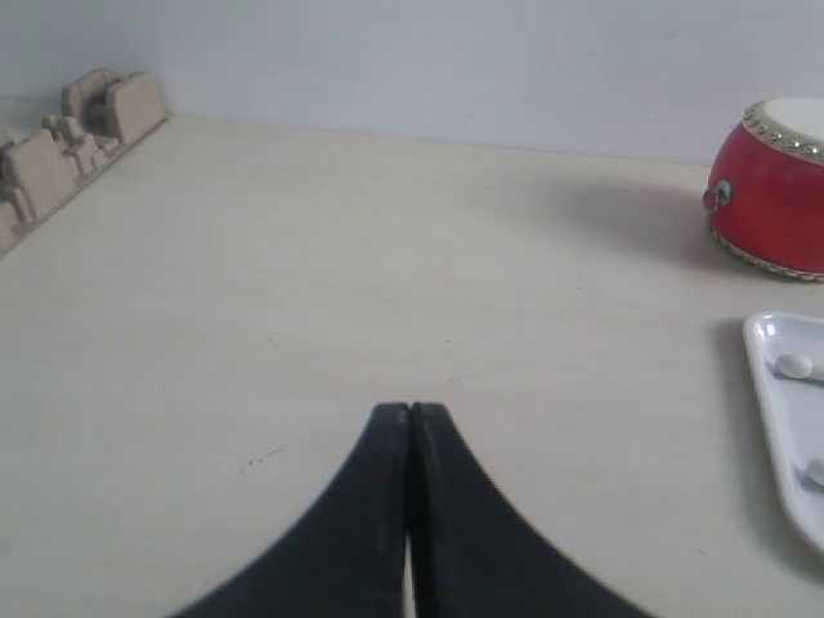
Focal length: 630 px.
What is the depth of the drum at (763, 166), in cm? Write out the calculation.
True span: about 12.8 cm
Edges: (763, 102), (763, 268)
Apparent span = 268 - 102 = 166 px
Distance from the camera = focal length * true span / apparent span = 630 * 12.8 / 166 = 48.6 cm
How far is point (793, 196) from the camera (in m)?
0.45
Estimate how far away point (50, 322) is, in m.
0.41
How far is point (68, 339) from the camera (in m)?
0.40
